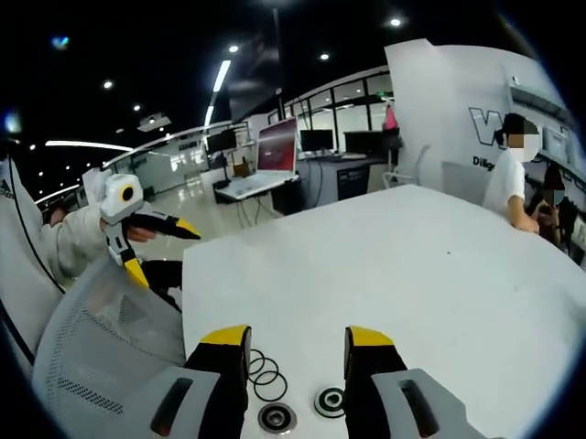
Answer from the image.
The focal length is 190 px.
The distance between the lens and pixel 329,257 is 0.43 m.
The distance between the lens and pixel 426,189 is 0.87 m.
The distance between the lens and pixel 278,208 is 3.04 m.
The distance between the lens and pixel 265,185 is 0.68 m.
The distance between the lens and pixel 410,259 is 0.38 m.
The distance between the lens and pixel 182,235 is 0.28 m.
